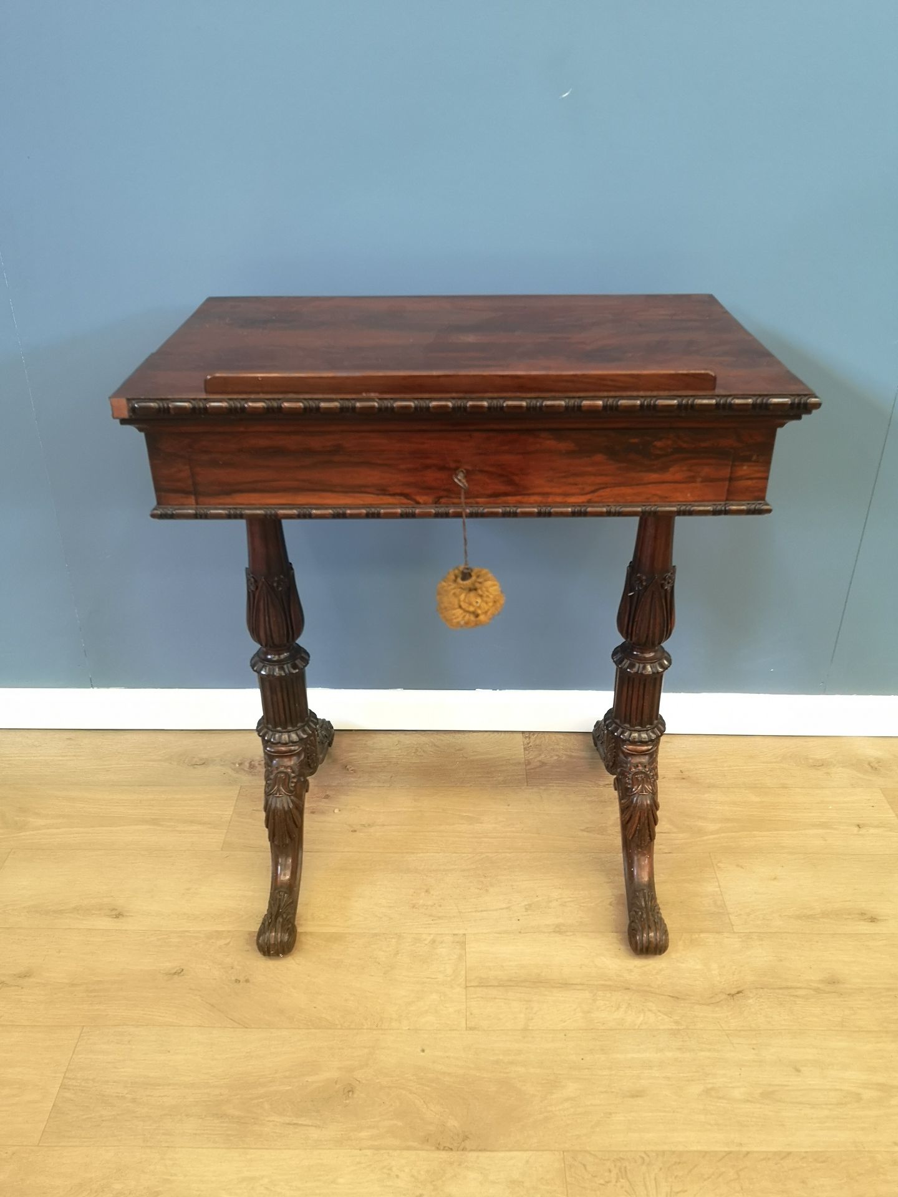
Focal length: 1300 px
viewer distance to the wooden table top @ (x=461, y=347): 1.315 meters.
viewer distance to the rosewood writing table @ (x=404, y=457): 1.277 meters.
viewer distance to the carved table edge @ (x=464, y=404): 1.219 meters.
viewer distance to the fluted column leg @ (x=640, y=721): 1.573 meters.
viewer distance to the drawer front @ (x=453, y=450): 1.272 meters.
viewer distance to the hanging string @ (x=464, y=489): 1.280 meters.
